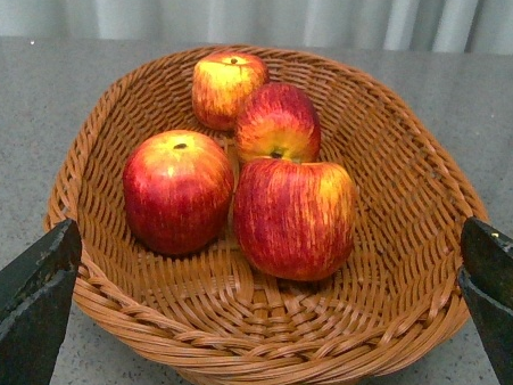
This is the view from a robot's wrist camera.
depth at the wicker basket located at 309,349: 16 centimeters.
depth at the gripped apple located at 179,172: 26 centimeters.
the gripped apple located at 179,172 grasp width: 6 centimeters.
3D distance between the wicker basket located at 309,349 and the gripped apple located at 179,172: 12 centimeters.
